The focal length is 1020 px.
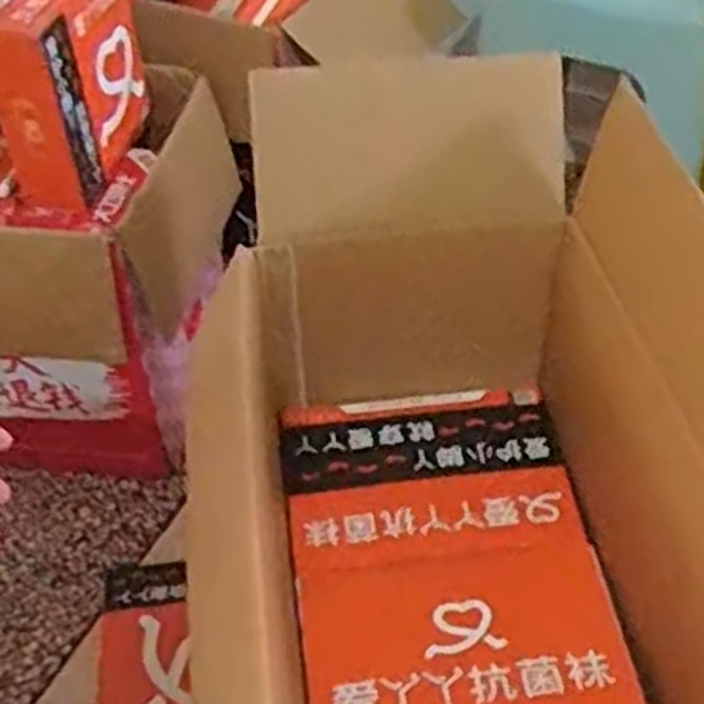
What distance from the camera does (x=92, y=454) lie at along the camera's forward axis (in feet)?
3.748

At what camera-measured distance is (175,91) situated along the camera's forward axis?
3.714 feet

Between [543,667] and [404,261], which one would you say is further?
[404,261]

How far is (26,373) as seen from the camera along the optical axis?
1066 mm

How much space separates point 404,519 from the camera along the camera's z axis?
910 millimetres

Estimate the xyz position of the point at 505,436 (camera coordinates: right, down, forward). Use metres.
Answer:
(0.149, 0.082, 0.973)

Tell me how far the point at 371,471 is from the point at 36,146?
43.5 centimetres

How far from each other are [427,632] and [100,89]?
593 millimetres

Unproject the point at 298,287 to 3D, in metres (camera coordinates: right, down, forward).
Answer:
(-0.045, -0.055, 0.892)

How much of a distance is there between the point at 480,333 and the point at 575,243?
0.429 feet

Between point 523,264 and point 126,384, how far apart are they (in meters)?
0.434

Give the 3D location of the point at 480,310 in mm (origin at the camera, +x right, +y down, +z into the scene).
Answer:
(123, -38, 955)

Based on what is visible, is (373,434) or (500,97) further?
(373,434)

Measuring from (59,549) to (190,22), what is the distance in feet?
1.961

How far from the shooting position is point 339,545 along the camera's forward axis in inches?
35.11

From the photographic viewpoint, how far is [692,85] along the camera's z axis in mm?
1244

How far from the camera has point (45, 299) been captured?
0.996 m

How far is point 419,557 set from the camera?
886 millimetres

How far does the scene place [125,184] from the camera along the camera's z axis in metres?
1.037

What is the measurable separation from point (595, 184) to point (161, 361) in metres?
0.470
